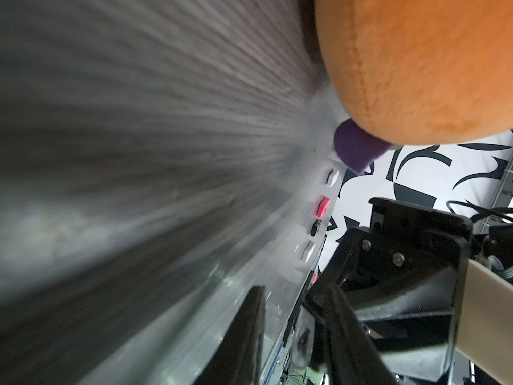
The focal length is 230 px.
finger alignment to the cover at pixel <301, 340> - Right 5 mm; down 18 mm.
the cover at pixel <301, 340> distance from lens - 99 mm.
